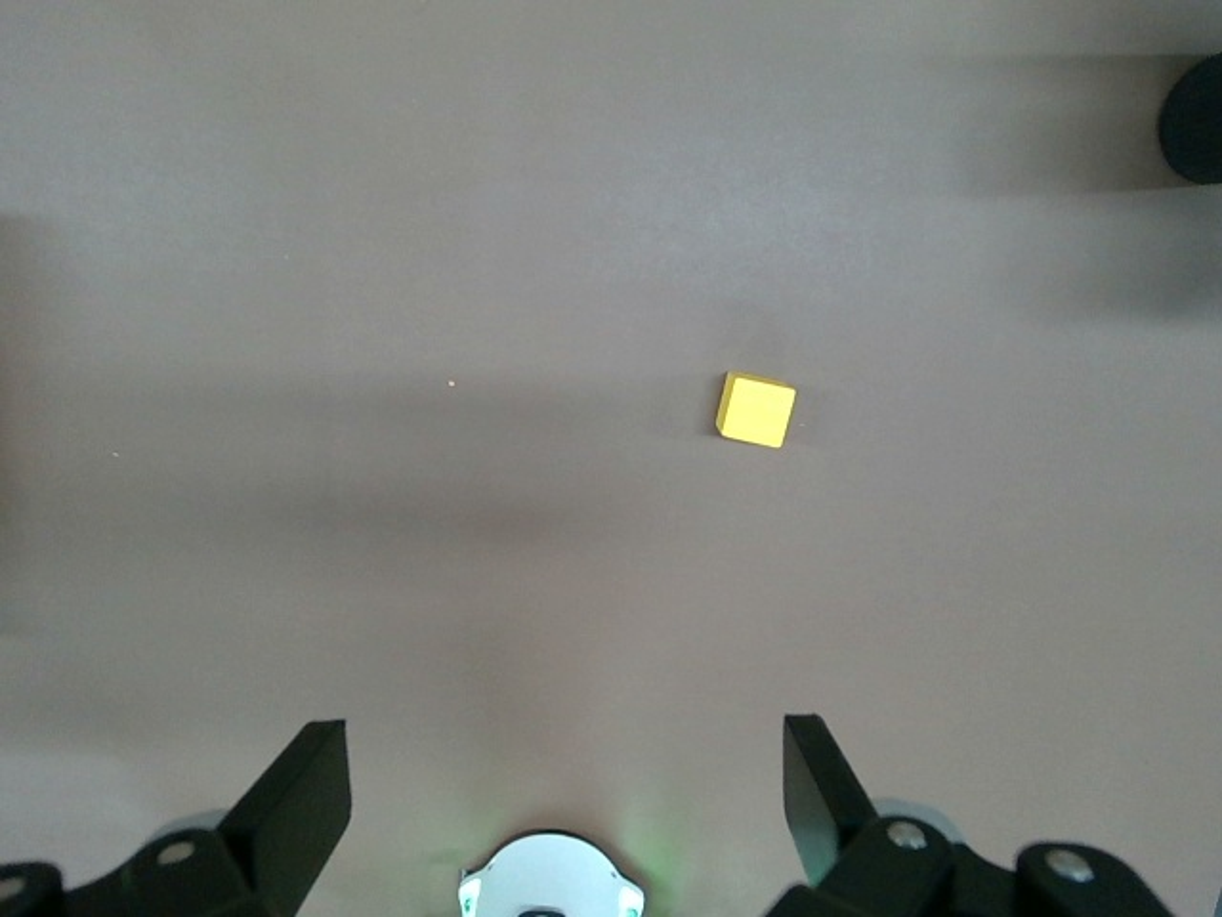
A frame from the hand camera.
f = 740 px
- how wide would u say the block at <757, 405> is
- 56 mm
